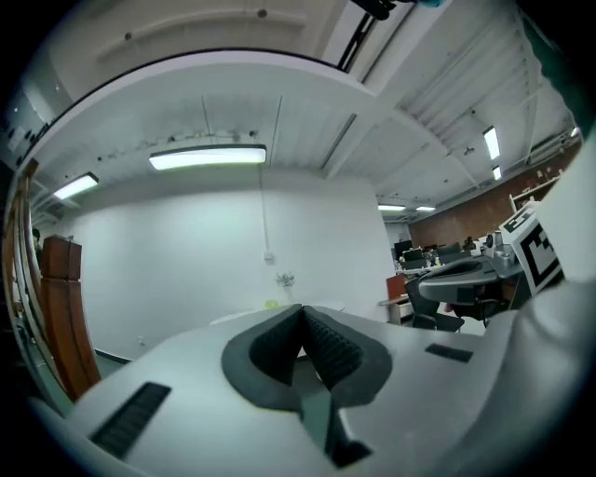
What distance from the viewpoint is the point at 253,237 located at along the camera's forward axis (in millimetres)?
1517

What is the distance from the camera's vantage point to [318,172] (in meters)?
1.99

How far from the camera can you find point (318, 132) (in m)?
1.34

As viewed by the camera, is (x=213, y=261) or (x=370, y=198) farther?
(x=370, y=198)

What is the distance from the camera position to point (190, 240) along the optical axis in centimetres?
129.9

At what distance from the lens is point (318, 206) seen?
6.047ft

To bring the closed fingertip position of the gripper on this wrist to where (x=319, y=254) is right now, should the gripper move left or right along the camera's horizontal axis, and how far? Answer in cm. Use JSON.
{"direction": "right", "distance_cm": 22.6}

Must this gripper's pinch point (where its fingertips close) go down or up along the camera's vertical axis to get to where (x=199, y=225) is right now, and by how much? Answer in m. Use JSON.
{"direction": "up", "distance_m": 0.176}

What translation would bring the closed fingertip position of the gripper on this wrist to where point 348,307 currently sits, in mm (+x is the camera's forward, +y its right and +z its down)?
(1546, 613, 868)

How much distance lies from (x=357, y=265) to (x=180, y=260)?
215.1 centimetres

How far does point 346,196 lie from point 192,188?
211.3 centimetres

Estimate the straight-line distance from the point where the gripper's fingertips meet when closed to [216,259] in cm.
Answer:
154.3

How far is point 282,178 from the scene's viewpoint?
1789 mm

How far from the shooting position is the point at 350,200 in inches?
80.27

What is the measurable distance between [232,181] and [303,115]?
1.11m

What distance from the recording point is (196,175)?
1.46 m

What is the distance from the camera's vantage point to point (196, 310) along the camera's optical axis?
1.17 metres

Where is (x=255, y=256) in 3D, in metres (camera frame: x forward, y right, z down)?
(1.478, -0.491, 0.215)

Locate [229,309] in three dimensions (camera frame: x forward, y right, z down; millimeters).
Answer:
(1276, -741, 760)

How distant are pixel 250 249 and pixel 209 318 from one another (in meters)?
0.87

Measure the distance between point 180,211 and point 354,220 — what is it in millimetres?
2275

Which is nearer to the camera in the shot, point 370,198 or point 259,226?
point 259,226

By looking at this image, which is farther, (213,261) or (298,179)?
(298,179)

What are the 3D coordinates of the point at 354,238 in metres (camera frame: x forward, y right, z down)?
(1.905, 0.754, 0.015)

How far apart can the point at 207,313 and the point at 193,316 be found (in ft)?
0.54
